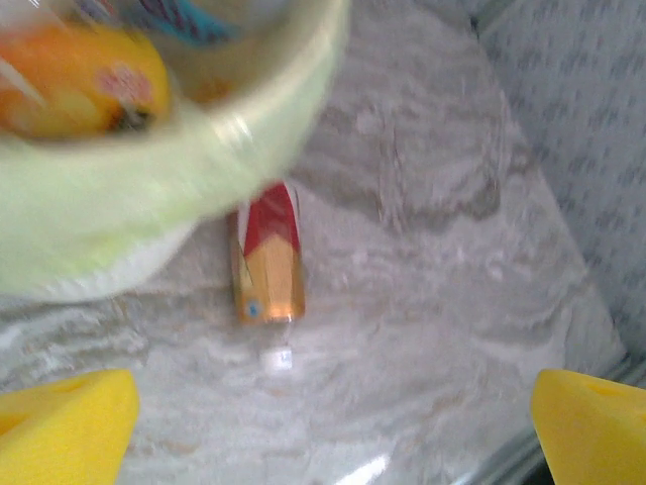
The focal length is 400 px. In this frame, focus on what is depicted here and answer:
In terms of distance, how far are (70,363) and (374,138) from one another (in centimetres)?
44.6

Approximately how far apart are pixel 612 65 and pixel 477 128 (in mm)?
248

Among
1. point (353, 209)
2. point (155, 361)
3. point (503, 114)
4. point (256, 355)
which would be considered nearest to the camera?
point (155, 361)

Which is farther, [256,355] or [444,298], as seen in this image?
[444,298]

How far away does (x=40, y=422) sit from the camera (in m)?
0.066

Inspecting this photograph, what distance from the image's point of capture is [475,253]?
58.6 centimetres

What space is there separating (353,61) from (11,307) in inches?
20.54

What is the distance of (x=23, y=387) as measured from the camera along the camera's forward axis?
0.313 metres

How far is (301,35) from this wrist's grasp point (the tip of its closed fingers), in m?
0.131

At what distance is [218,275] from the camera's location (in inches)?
16.11

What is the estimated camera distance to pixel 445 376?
0.495 m

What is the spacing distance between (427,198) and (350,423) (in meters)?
0.323

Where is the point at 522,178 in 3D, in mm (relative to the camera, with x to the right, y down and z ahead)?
(342, -114, 694)

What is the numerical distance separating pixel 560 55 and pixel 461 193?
0.372 m

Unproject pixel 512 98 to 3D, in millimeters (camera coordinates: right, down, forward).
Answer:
(386, -303, 824)

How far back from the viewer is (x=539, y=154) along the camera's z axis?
0.801 meters

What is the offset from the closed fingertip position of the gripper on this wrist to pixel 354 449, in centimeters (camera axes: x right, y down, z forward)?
(2.7, 18.3, 32.3)

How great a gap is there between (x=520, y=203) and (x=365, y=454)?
1.571 ft

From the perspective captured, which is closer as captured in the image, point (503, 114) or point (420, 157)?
point (420, 157)

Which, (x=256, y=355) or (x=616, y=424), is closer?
(x=616, y=424)

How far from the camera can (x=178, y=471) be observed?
1.122 ft

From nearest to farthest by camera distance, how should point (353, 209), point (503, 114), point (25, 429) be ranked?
point (25, 429), point (353, 209), point (503, 114)

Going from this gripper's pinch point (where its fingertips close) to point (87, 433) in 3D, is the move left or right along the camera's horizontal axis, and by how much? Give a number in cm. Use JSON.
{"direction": "left", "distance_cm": 4.8}

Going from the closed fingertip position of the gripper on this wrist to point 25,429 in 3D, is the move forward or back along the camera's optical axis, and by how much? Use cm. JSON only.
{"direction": "back", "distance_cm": 2.9}

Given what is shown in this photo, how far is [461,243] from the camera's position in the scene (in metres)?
0.579

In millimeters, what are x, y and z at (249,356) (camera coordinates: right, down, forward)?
(-79, 114, 398)

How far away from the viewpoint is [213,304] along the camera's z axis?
0.398 m
